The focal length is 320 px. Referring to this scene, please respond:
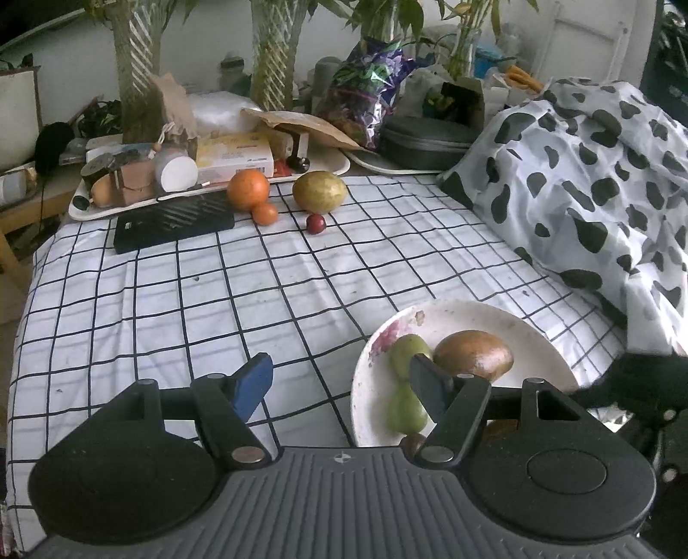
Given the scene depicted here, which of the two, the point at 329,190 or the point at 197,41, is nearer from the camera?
the point at 329,190

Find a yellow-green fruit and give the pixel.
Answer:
(319,191)

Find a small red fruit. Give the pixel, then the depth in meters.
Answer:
(315, 224), 0.345 meters

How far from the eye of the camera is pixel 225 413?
77 mm

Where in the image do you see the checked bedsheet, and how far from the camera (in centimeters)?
(172, 291), 26.7 centimeters

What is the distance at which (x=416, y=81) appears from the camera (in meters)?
0.594

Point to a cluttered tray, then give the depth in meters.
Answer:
(81, 205), 0.322 meters

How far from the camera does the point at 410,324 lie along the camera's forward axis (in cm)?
25.1

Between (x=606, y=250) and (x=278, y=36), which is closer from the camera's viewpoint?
(x=606, y=250)

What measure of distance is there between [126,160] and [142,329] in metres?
0.244

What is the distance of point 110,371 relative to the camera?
0.198 metres

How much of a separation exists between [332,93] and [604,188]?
1.711 ft

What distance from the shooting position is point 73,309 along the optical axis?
227mm

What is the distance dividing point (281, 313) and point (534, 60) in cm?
141.3

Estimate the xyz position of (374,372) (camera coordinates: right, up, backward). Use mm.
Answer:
(24, -61, -220)

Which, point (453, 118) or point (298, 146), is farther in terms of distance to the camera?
point (453, 118)

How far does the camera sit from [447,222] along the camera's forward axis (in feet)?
1.350

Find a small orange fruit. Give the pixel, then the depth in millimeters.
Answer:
(264, 213), 344 millimeters

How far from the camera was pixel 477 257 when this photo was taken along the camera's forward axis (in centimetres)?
36.7

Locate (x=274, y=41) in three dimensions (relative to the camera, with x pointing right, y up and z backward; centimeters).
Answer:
(-10.8, 39.4, -39.6)

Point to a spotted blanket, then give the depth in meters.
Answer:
(602, 173), 0.415 meters

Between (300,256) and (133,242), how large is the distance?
0.188 metres

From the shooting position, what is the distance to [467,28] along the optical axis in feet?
1.698
